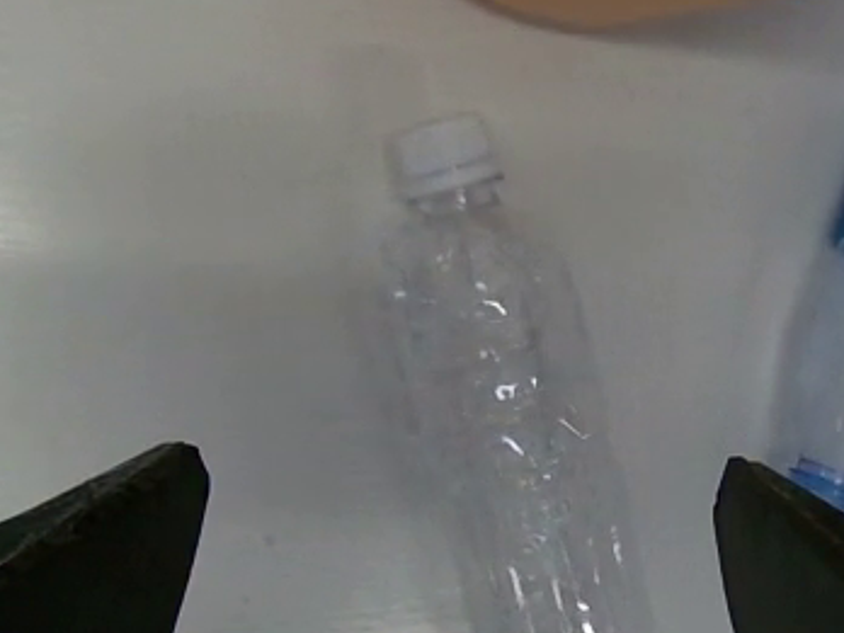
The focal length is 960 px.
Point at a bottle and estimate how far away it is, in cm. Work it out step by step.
Position in the image: (491, 348)
Edges: (418, 446), (600, 401)
Size in pixels = sqrt((600 - 418)^2 + (446 - 401)^2) = 187 px
True size: about 7.4 cm
Depth = focal length * true size / size in pixels = 960 * 7.4 / 187 = 38.0 cm
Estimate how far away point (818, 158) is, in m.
0.397
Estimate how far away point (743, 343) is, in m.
0.395
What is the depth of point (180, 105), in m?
0.296
